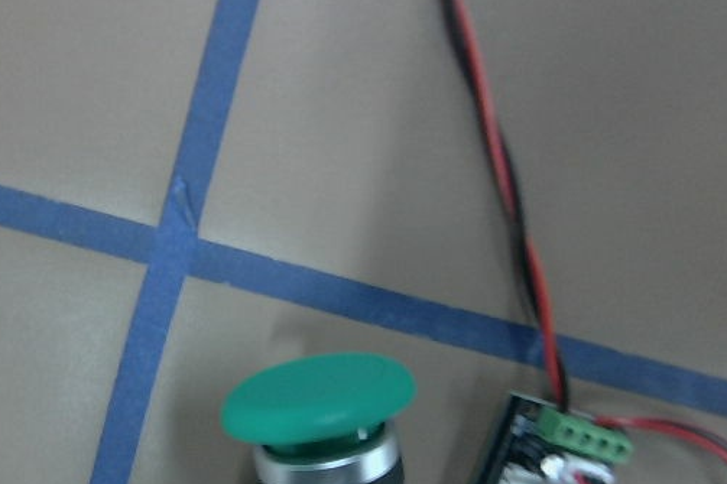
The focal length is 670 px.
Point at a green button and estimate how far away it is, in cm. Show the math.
Location: (325, 396)
Opposite edges: (223, 417), (413, 379)
Size in the image = sqrt((413 - 223)^2 + (417 - 379)^2) = 194 px
True size ≈ 4.0 cm
Depth = focal length * true size / size in the image = 670 * 4.0 / 194 = 13.8 cm
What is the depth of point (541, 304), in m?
0.172
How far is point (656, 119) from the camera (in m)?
0.173
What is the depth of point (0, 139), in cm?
16.9
